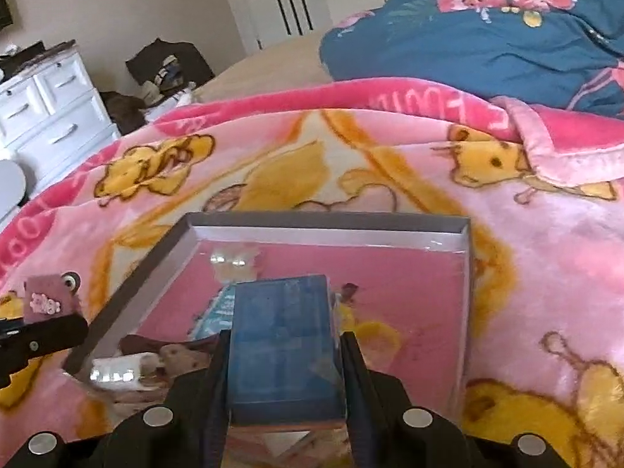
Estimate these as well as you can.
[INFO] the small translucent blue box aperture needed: 3 cm.
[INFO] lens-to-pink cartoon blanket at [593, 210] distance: 29 cm.
